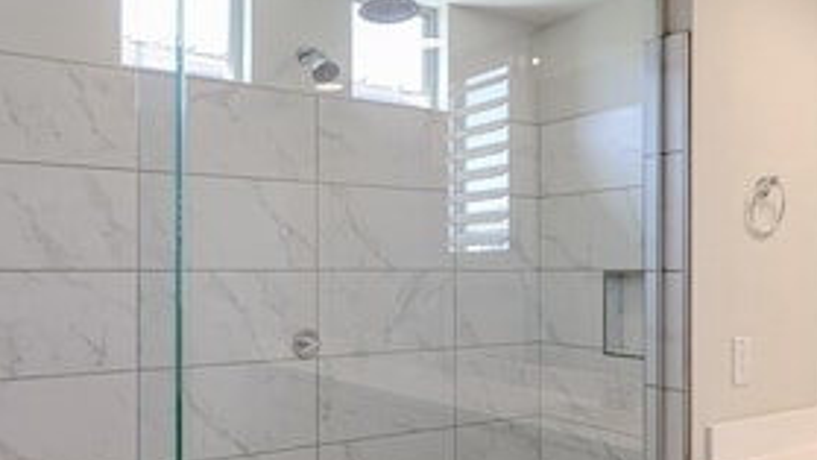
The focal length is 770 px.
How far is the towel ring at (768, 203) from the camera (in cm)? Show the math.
Opposite edges: (766, 174), (766, 239)
Physical size ≈ 17.3 cm
Size in pixels = 239 - 174 = 65 px
Distance from the camera = focal length · physical size / size in pixels = 770 · 17.3 / 65 = 204.9 cm
